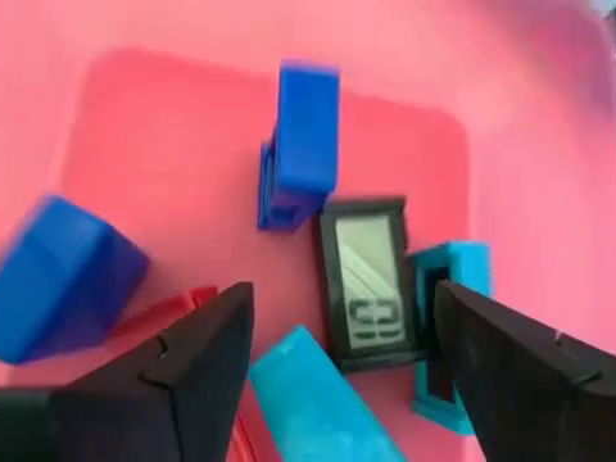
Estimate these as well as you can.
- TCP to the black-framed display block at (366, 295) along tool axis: 38 millimeters
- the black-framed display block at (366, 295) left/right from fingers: 10 millimeters to the right
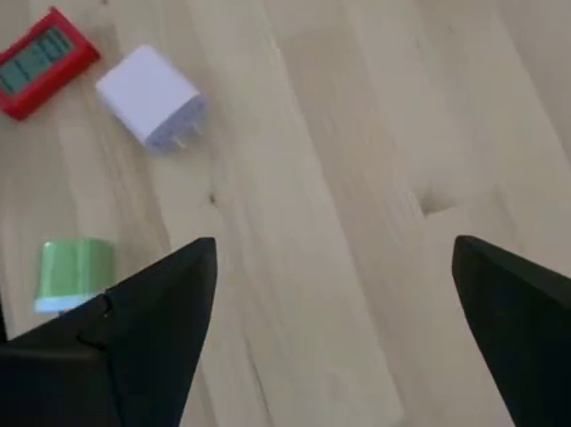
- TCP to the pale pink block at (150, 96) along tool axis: 139 millimeters
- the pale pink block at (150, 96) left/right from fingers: 90 millimeters to the left
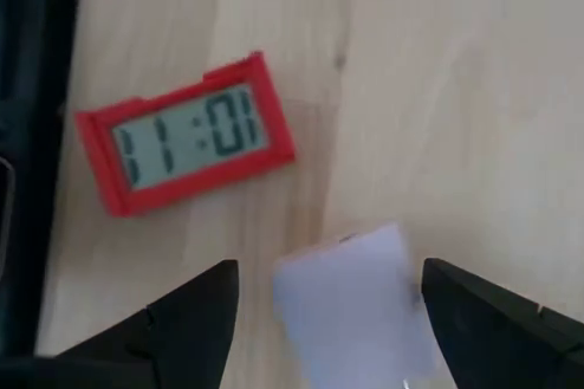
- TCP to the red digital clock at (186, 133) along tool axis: 27 millimeters
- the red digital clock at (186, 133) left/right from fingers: 47 millimeters to the left
